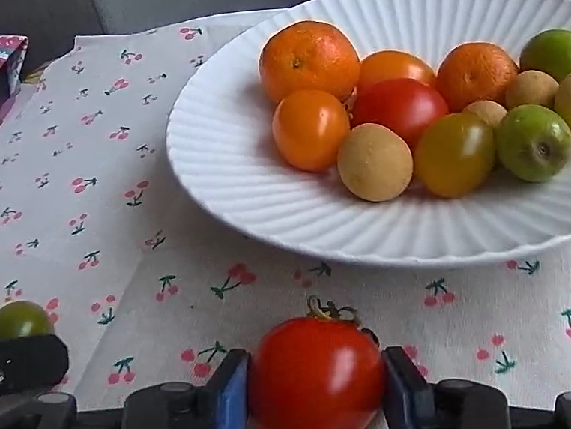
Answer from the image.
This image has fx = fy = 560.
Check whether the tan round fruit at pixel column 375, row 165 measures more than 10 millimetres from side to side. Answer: yes
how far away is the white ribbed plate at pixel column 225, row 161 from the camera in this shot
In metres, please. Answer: Its depth is about 0.209 metres.
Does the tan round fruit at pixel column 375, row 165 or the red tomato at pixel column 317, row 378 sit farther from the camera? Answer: The tan round fruit is the more distant one.
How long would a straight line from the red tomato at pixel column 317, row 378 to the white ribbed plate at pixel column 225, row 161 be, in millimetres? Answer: approx 112 millimetres
